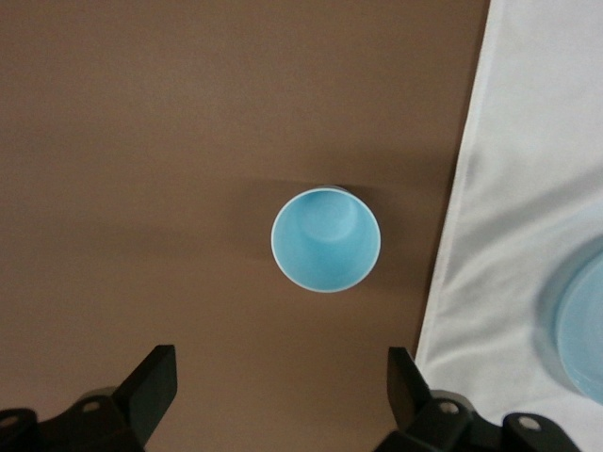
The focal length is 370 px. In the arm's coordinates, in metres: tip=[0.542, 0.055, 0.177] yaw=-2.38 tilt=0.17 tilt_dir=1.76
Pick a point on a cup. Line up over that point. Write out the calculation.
Cup: pixel (325, 237)
Where the gripper would land: (304, 277)
Offset right in the image ≈ 0.014 m
Offset up in the image ≈ 0.014 m
Image right, in the arm's axes = (cos(yaw), sin(yaw)) = (cos(-2.38), sin(-2.38)) = (-0.724, -0.690)
Image up, in the arm's axes = (-sin(yaw), cos(yaw)) = (0.690, -0.724)
Move = offset right × image right + offset up × image up = 0.014 × (-0.724, -0.690) + 0.014 × (0.690, -0.724) = (0.000, -0.020) m
Goal = tip + move = (0.542, 0.055) + (0.000, -0.020) = (0.542, 0.035) m
Length of the move = √(0.000² + (-0.020)²) = 0.02000 m
Lined up before the move (within 0.02 m)? 0.02000 ≥ 0.02, so no
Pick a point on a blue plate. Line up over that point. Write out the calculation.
Blue plate: pixel (578, 325)
Where the gripper would land: (304, 277)
Offset right in the image ≈ 0.249 m
Offset up in the image ≈ -0.072 m
Image right, in the arm's axes = (cos(yaw), sin(yaw)) = (cos(-2.38), sin(-2.38)) = (-0.724, -0.690)
Image up, in the arm's axes = (-sin(yaw), cos(yaw)) = (0.690, -0.724)
Move = offset right × image right + offset up × image up = 0.249 × (-0.724, -0.690) + (-0.072) × (0.690, -0.724) = (-0.230, -0.120) m
Goal = tip + move = (0.542, 0.055) + (-0.230, -0.120) = (0.312, -0.065) m
Length of the move = √((-0.230)² + (-0.120)²) = 0.259 m
Lined up before the move (within 0.02 m)? 0.259 ≥ 0.02, so no
